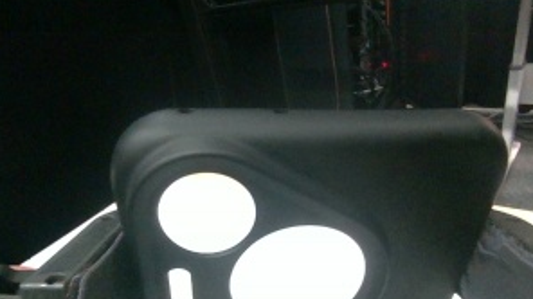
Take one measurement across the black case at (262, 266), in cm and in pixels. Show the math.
Real size: about 6.9 cm
Endpoints: (137, 266), (465, 266)
Size in pixels = 465 - 137 = 328 px
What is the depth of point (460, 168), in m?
0.074
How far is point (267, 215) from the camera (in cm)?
7.3
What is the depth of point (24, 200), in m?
1.097
